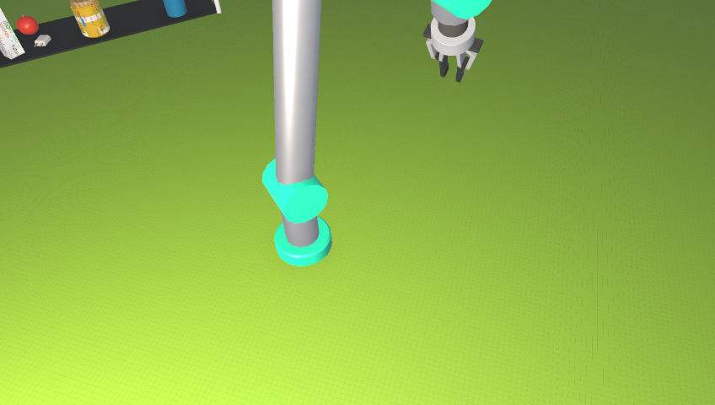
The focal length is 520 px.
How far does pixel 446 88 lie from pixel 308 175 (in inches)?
27.34

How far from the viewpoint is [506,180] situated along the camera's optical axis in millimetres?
1190

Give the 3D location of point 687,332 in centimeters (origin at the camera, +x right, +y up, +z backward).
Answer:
(58.6, -23.1, -91.4)

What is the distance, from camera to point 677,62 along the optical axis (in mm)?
1498

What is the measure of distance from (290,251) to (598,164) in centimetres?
75.0

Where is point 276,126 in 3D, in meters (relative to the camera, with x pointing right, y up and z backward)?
(-0.131, 0.125, -0.841)

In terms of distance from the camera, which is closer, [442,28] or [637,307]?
[442,28]

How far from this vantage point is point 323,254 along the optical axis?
1.038 meters

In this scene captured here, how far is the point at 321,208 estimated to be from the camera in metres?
0.957

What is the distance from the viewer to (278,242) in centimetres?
103.9

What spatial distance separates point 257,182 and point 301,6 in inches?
22.94

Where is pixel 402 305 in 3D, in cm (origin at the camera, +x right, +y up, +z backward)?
(8.5, -19.4, -97.0)

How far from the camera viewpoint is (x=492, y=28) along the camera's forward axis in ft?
5.469

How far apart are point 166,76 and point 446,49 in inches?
39.39

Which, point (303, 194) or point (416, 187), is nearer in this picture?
point (303, 194)

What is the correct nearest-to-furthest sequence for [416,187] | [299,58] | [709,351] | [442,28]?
[299,58] → [442,28] → [709,351] → [416,187]

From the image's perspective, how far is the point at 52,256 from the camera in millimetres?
1076

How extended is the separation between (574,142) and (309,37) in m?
0.817

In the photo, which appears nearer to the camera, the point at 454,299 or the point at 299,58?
the point at 299,58

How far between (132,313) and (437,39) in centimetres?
74.4

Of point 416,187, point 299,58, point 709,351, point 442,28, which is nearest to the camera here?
point 299,58

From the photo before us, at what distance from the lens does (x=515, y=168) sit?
1.216 metres

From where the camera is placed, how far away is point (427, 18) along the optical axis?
1726 millimetres
